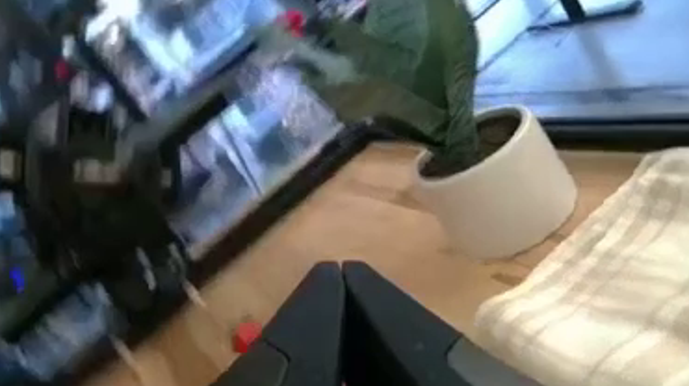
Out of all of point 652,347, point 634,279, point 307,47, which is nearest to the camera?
point 652,347

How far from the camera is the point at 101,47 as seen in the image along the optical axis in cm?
326.9

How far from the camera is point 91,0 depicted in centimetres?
321.7

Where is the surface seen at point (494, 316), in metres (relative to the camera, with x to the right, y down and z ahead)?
(0.084, 0.070, 0.353)

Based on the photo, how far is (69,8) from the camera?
3174mm

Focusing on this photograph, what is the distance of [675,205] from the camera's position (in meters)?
0.35

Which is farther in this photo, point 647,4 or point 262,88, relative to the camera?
point 262,88

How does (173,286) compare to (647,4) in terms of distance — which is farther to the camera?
(647,4)

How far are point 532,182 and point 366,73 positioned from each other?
0.14 meters

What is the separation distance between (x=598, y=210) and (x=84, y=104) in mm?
496

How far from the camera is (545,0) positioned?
373.7 cm

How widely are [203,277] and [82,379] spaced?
0.19m

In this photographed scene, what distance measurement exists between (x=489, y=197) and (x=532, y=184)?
0.098ft

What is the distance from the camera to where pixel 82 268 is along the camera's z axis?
2.252 ft

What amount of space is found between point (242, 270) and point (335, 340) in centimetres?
66.8

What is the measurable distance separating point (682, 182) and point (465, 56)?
5.78 inches

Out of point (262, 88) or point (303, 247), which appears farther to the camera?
point (262, 88)

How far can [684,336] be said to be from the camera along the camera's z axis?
0.901ft

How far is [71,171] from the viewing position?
55.1cm

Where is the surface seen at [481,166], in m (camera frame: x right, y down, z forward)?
(0.090, -0.018, 0.413)

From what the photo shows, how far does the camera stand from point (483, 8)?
12.354ft

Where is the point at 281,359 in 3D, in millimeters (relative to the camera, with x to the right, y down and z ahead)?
(-7, 19, 69)

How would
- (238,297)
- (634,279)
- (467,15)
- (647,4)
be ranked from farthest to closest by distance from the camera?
(647,4) > (238,297) > (467,15) > (634,279)
